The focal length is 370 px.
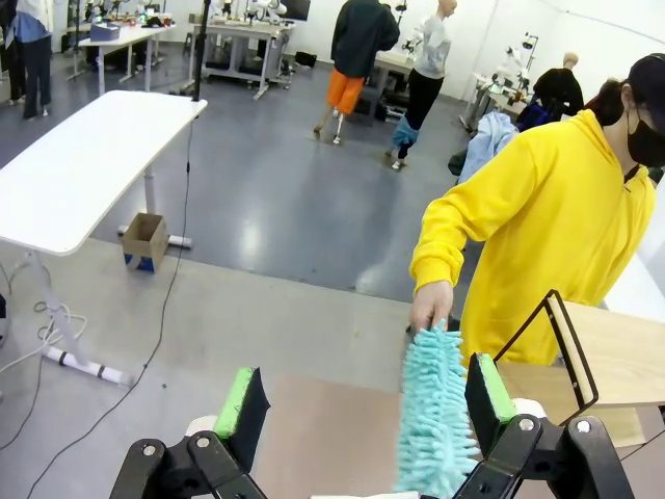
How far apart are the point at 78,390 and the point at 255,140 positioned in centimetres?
256.8

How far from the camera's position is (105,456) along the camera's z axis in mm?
1167

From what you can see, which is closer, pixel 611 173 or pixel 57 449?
pixel 611 173

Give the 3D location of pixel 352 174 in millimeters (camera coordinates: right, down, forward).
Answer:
(109, -811, 3139)

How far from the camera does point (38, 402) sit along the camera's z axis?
1.202 m

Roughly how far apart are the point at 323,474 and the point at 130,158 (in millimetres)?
1161

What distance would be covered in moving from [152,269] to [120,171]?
916 mm

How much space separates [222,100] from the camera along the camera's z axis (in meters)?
3.797

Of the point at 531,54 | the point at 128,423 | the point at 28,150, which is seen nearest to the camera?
the point at 28,150

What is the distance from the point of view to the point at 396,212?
2.853 meters

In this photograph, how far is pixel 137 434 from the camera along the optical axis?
1.286 metres

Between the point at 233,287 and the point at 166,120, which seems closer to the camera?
the point at 166,120

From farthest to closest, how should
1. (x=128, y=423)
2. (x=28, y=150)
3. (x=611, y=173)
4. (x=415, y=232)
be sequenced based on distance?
(x=415, y=232), (x=128, y=423), (x=28, y=150), (x=611, y=173)

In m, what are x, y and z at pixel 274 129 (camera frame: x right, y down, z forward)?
(-0.639, -1.365, 3.463)

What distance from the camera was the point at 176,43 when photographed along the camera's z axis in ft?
16.432

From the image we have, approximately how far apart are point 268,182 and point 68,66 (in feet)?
15.167

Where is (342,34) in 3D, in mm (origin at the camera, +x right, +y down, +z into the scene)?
(20, -2083, 2897)

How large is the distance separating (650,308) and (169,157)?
3.331m

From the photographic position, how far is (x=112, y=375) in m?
1.392

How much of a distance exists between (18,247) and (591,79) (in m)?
5.528

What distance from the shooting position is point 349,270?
2279mm

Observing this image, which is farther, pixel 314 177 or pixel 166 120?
pixel 314 177

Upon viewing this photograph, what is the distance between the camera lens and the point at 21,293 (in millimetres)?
1523
